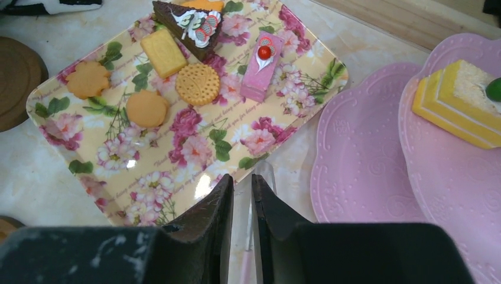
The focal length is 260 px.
Query: How far off are the gripper fingertips from the yellow cake slice at (453, 103)?
[A] 0.027 m
[B] 0.080 m
[C] 0.137 m
[D] 0.047 m
Result: [C] 0.137 m
Query: How far ahead of the fingertips, in the direction they point, is the pastry at (197, 80)?
[A] 0.149 m
[B] 0.074 m
[C] 0.302 m
[D] 0.036 m
Result: [A] 0.149 m
Query: Would the gripper have to move left or right to meet the pastry at (197, 80)?
[A] right
[B] left
Result: [B] left
